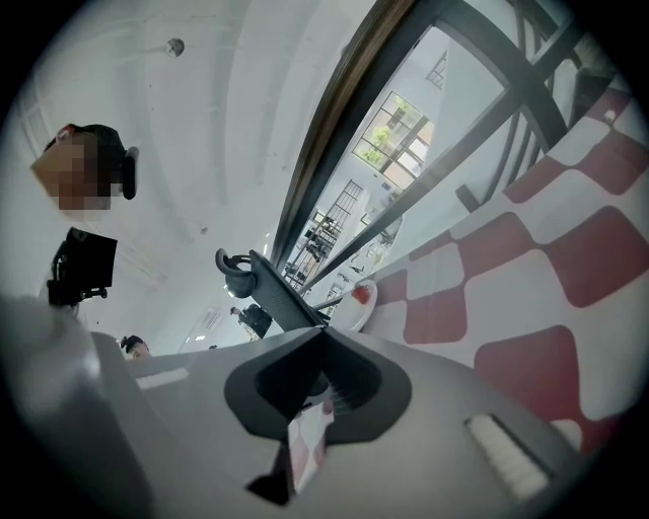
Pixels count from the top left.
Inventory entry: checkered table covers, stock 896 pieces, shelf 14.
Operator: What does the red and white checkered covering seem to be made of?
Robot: It seems to be made of fabric.
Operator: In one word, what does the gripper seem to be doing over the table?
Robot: Reaching
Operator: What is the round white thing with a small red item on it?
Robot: A white plate
Operator: how far away is point [210, 171] from the camera in this shot
Answer in a sentence.
Robot: The estimated depth of point [210, 171] from the camera is 2.69 m.
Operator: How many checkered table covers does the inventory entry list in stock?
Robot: The entry lists 896 pieces in stock.
